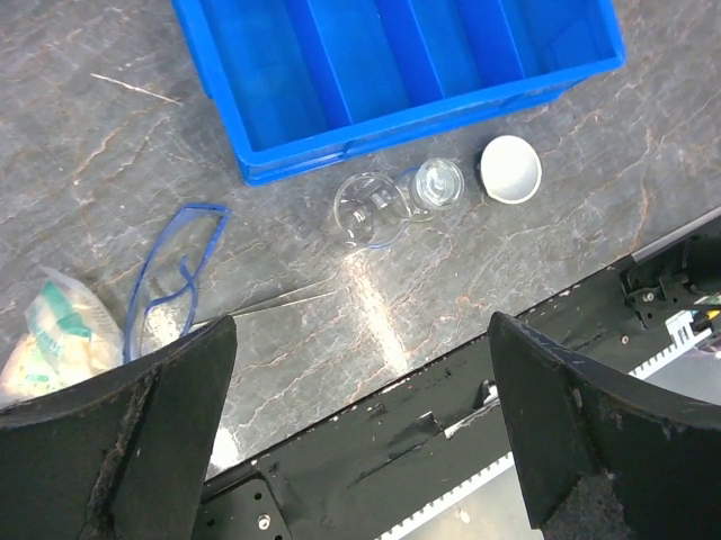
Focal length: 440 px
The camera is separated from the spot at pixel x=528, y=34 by 45.3 centimetres.
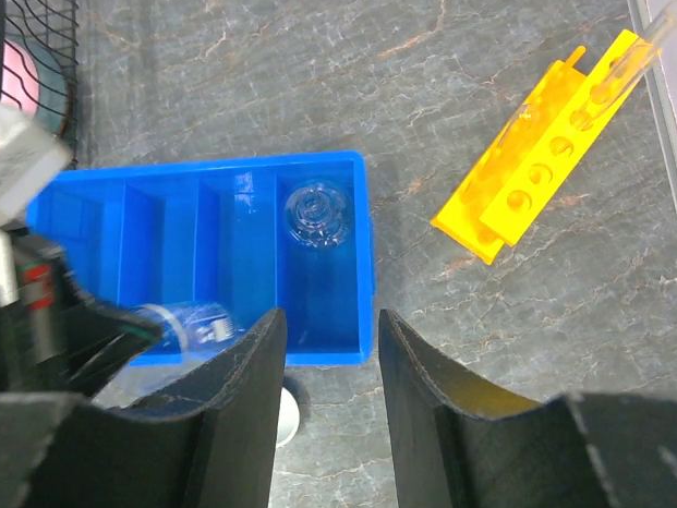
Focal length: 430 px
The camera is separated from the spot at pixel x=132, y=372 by 47.7 centimetres.
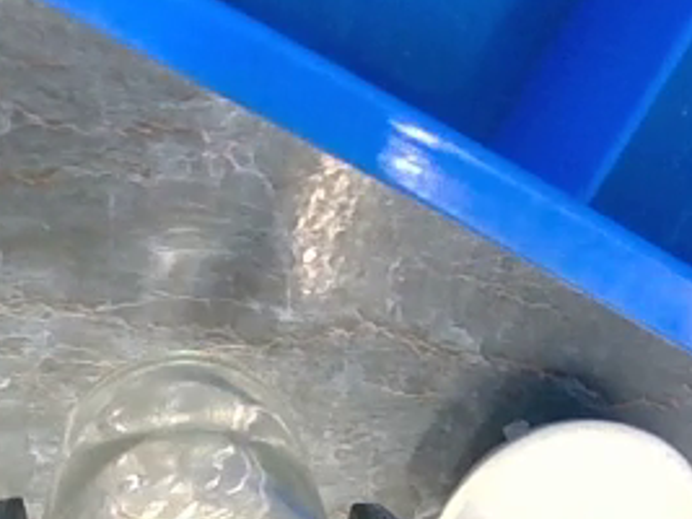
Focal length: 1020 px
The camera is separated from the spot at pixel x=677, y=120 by 23.8 centimetres.
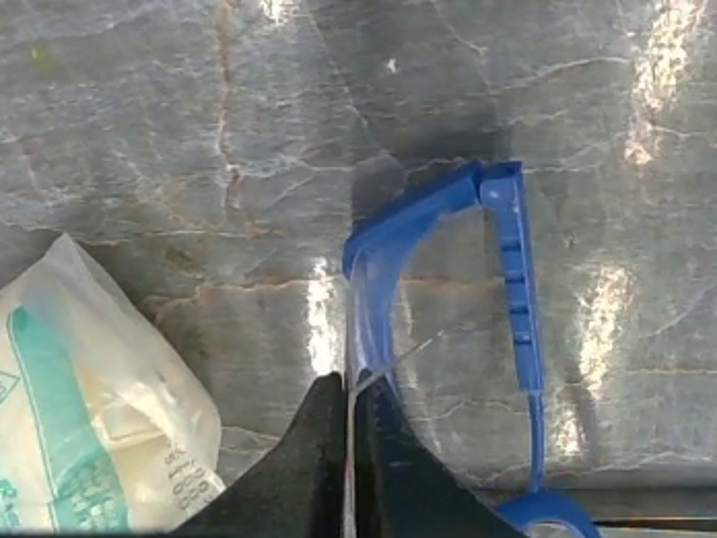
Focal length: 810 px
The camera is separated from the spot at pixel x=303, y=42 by 13.3 centimetres.
